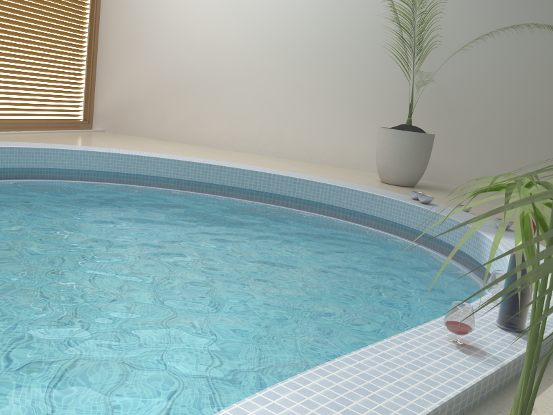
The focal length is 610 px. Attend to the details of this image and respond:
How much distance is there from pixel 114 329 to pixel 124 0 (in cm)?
746

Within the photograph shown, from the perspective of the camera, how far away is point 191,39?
8.80 meters

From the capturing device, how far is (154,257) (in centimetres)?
387

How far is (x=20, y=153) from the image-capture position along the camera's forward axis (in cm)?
579

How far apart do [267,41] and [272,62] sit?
297mm

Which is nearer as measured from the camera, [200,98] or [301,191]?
[301,191]

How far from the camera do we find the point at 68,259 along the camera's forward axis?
359cm

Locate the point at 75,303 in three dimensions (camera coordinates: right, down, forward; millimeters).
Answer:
(-978, 466, 2918)

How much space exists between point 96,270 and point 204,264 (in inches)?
27.4

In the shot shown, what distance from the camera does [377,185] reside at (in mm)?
6948

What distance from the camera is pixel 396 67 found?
8.04 m

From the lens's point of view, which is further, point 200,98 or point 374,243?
point 200,98

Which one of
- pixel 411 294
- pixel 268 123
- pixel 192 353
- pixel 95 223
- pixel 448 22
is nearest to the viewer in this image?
pixel 192 353

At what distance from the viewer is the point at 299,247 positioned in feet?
15.2

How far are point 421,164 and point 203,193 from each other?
255cm

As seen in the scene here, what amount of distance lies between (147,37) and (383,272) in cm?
620

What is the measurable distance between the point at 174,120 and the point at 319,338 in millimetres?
6669

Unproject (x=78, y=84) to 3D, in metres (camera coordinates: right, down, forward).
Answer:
(-3.07, -1.91, 9.38)

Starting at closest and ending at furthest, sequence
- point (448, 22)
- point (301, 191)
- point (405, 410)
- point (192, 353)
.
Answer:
1. point (405, 410)
2. point (192, 353)
3. point (301, 191)
4. point (448, 22)

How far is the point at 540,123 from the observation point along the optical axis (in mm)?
7645

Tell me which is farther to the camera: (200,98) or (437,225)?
(200,98)

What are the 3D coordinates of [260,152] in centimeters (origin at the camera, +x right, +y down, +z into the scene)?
(-24, -79, 873)

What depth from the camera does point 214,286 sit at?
3455mm
